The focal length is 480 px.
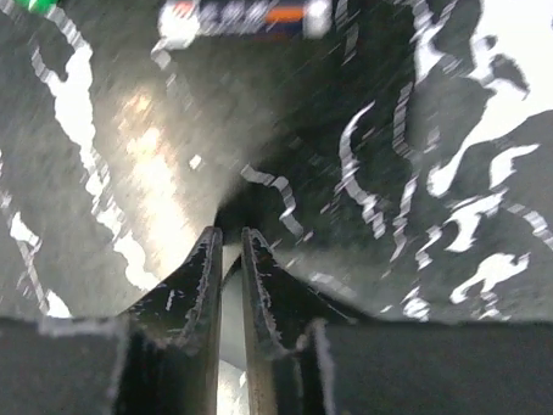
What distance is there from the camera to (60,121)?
0.142m

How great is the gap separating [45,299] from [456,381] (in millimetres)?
169

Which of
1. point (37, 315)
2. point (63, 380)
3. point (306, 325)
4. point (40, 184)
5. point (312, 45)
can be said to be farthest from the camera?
point (37, 315)

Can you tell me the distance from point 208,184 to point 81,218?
0.047 m

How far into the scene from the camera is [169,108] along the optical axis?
0.450ft

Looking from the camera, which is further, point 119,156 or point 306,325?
point 119,156

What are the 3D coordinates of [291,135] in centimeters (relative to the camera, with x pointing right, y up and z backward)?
(0.4, 2.1, -13.8)

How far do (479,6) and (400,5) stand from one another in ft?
0.063

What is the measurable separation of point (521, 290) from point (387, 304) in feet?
0.130

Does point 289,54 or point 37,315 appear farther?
point 37,315

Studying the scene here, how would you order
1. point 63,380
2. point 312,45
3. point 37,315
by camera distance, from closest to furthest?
point 63,380 < point 312,45 < point 37,315

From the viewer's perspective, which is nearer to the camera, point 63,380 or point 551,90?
point 63,380

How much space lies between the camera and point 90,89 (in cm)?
13.7

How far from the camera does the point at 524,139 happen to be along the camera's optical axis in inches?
5.23

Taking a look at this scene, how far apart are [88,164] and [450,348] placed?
0.135m

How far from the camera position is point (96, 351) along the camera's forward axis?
3.7cm

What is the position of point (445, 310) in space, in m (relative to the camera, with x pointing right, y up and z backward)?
(0.053, -0.033, -0.157)

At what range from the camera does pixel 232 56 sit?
130 millimetres

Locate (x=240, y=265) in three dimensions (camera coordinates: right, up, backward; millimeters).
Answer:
(-12, -19, -158)

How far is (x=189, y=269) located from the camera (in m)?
0.106

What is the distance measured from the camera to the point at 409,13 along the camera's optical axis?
0.400ft

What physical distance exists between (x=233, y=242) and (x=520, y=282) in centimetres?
8.8

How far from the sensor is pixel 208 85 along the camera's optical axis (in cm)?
13.4
